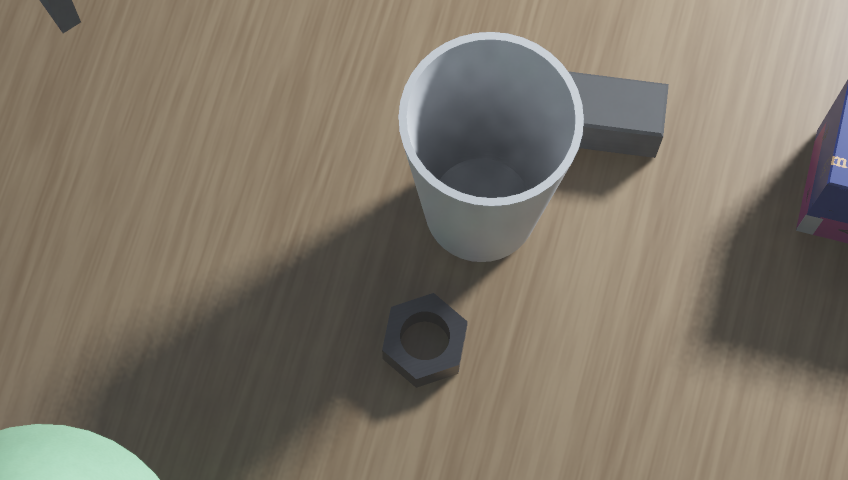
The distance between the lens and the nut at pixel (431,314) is thirty inches.
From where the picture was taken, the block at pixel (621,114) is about thirty-one inches away.
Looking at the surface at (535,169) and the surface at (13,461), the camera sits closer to the surface at (13,461).
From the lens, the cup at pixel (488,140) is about thirty-one inches away.
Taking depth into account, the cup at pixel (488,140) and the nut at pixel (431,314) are three inches apart.
